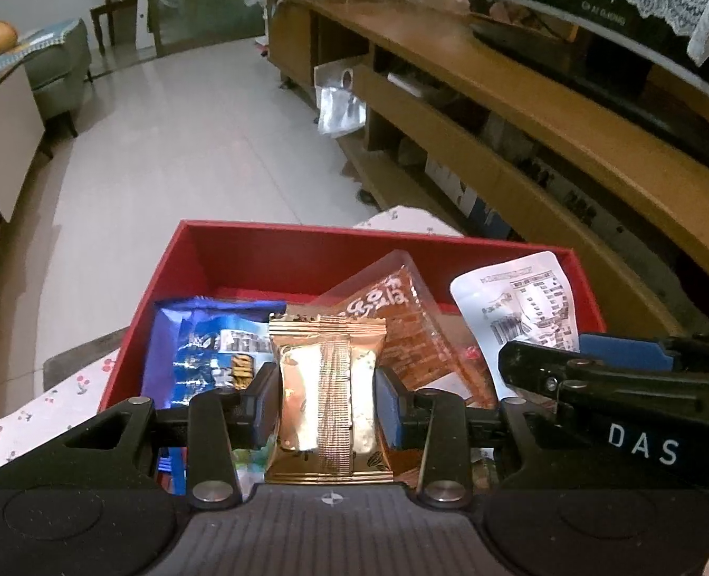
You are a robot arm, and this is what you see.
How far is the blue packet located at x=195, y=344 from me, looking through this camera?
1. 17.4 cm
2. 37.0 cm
1

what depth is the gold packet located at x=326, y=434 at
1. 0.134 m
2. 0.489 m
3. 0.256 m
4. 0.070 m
1

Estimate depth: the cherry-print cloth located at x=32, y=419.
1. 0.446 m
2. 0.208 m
2

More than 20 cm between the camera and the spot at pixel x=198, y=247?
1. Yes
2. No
1

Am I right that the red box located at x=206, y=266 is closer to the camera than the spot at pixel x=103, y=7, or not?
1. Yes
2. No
1

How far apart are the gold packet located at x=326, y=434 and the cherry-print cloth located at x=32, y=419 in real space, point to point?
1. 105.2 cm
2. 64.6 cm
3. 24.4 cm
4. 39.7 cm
3

